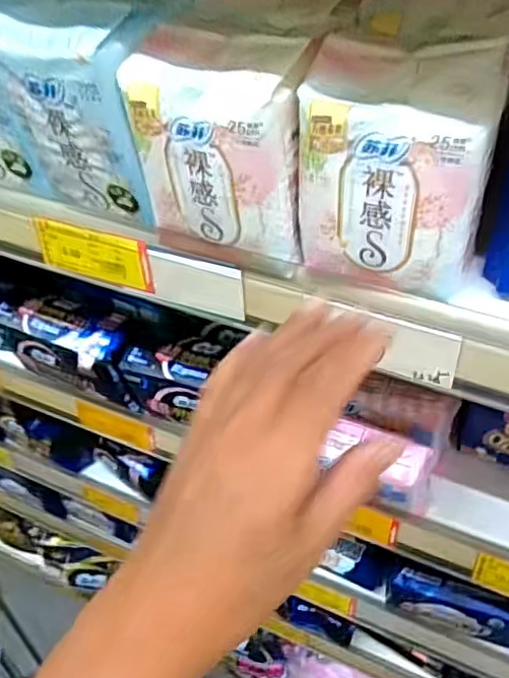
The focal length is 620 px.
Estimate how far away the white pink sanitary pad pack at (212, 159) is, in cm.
35.8
